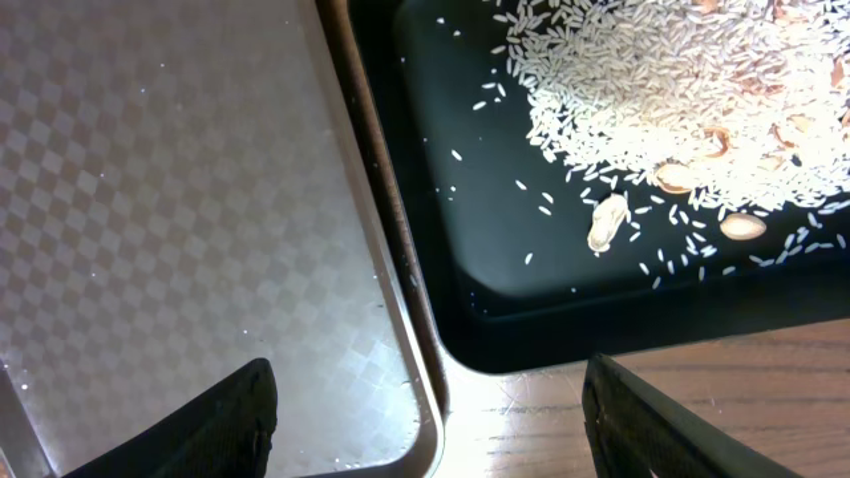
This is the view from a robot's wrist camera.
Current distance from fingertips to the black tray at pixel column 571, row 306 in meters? 0.145 m
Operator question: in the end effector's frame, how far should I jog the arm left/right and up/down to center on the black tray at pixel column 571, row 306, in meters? right: 0.076 m, down: 0.051 m
